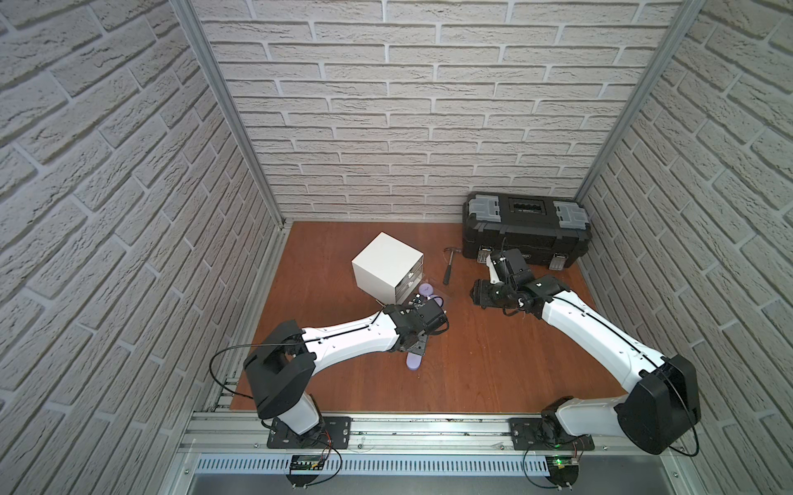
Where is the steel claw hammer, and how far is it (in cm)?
(452, 250), 112.0 cm
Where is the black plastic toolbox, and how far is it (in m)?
(499, 226), 0.980 m
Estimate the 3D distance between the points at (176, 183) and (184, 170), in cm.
4.3
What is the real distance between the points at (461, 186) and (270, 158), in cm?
69.4
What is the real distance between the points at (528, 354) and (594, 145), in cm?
72.6
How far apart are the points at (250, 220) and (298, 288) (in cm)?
29.5
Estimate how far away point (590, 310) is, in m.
0.52
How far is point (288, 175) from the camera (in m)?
1.10
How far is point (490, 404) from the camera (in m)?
0.81
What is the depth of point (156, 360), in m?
0.66
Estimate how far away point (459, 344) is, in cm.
90.3
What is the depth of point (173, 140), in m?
0.69
